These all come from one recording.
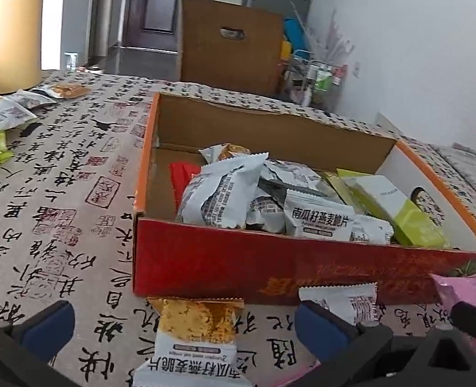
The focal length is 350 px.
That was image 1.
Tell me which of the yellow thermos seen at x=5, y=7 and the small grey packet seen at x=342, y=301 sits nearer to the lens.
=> The small grey packet.
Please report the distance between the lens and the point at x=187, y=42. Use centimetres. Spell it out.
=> One hundred seven centimetres.
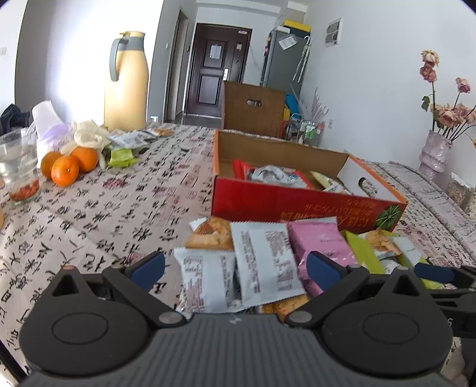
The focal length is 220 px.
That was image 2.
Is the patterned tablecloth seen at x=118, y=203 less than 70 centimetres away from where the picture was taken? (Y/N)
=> Y.
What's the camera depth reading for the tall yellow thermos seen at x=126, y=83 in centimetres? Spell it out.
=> Fifty centimetres.
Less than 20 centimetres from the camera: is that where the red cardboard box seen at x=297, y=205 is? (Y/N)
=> N.
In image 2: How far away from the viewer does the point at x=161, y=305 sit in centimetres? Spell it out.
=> Six centimetres.
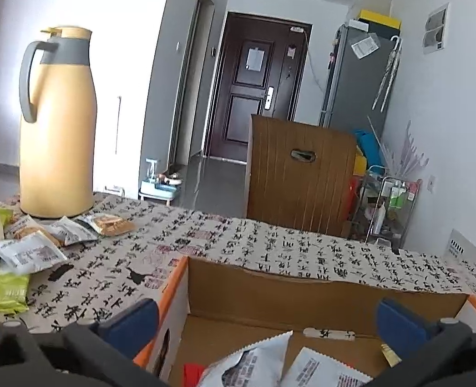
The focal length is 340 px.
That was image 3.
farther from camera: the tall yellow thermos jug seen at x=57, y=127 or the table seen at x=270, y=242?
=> The table.
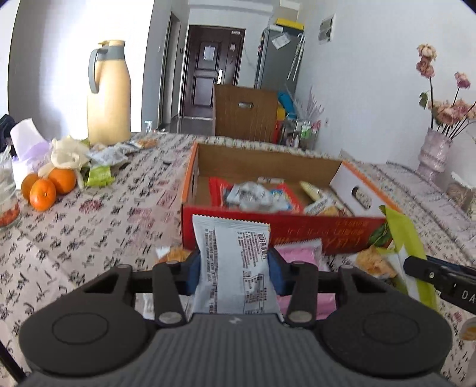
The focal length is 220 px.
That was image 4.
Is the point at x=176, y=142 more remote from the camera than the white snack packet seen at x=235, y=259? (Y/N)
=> Y.
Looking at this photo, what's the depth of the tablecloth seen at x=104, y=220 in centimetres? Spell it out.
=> Twenty-eight centimetres.
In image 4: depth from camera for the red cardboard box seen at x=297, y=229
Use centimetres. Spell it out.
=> Twenty-five centimetres.
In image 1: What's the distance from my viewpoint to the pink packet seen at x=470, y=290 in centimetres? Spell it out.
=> Twenty centimetres.
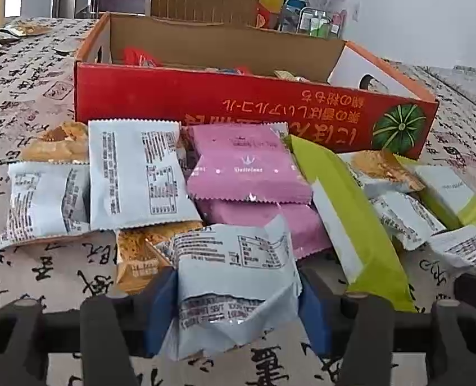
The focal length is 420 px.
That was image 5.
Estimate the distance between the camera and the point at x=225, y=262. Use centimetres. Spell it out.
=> Fourteen centimetres.
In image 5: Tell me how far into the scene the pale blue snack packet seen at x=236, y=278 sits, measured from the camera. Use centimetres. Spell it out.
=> Thirteen centimetres.
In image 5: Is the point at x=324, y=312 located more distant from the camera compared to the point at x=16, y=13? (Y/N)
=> N.
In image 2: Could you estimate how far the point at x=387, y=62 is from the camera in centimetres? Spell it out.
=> One hundred three centimetres.
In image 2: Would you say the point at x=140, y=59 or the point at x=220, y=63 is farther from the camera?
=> The point at x=220, y=63.
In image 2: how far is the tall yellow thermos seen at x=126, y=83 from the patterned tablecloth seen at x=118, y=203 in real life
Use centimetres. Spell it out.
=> Forty-one centimetres.
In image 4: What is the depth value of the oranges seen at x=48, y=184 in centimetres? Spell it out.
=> Twenty-seven centimetres.
